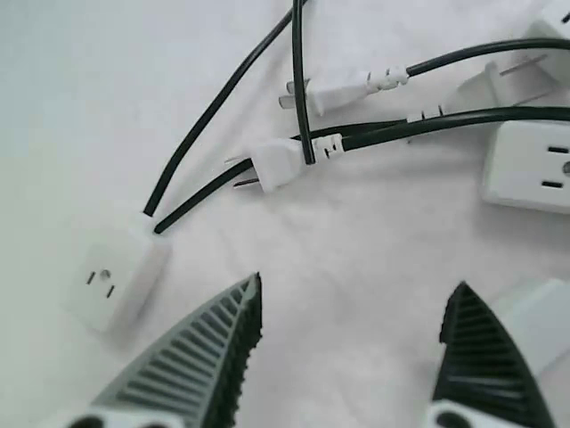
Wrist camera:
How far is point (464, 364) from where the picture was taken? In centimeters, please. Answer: 9.0 cm
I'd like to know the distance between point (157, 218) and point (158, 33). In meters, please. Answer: 0.093 m
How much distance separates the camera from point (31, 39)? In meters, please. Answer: 0.230 m
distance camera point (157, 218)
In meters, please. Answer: 0.193 m
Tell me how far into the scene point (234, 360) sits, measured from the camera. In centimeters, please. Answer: 9.5 cm
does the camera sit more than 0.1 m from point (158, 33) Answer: yes
